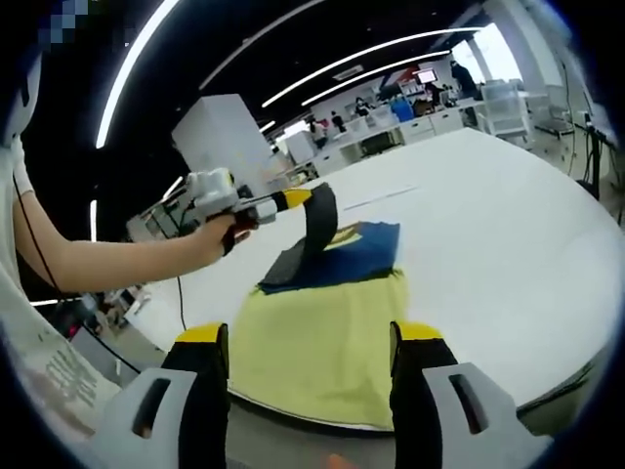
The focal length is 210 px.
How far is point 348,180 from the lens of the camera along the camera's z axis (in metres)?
0.919

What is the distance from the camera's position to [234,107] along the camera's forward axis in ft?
9.829

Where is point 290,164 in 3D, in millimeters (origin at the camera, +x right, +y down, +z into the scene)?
(-250, -994, 2798)

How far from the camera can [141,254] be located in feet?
0.756

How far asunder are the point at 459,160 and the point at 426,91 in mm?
4632

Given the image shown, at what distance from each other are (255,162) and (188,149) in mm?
1272

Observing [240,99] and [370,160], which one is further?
[240,99]

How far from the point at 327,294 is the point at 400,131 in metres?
2.307

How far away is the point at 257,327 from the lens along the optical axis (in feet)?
1.213

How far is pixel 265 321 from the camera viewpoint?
1.229 feet

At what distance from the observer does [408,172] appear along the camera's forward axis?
2.145ft

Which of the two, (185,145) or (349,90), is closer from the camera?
(185,145)

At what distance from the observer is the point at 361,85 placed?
5.214m

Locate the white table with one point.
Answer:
(508, 234)

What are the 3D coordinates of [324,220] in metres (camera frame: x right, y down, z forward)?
(0.027, -0.025, 0.343)

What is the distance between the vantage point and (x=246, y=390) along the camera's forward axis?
24.5 centimetres

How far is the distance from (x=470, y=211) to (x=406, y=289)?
0.755 feet

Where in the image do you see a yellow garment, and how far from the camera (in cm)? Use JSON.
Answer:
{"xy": [312, 343], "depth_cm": 28.1}

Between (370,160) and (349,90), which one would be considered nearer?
(370,160)
